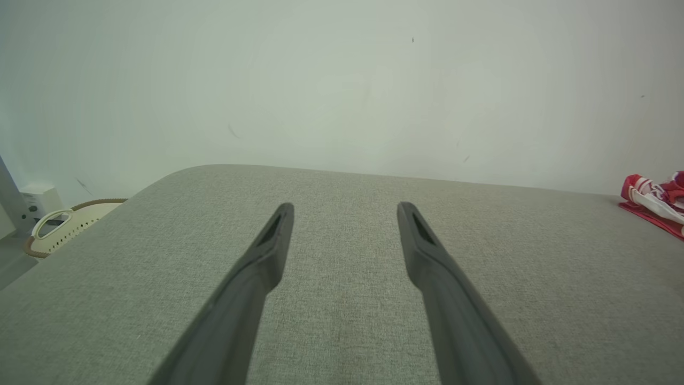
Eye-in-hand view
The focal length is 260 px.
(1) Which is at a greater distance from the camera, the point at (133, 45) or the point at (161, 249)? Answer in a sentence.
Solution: My answer is the point at (133, 45).
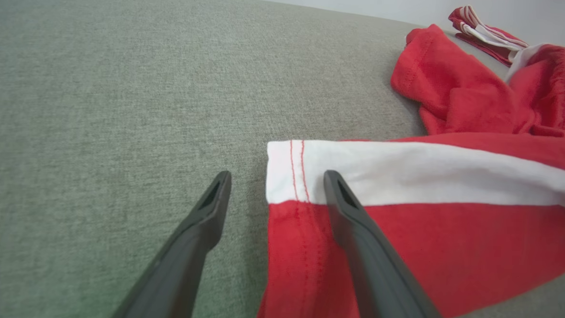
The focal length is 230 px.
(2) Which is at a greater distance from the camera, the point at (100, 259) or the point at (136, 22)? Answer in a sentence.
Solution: My answer is the point at (136, 22).
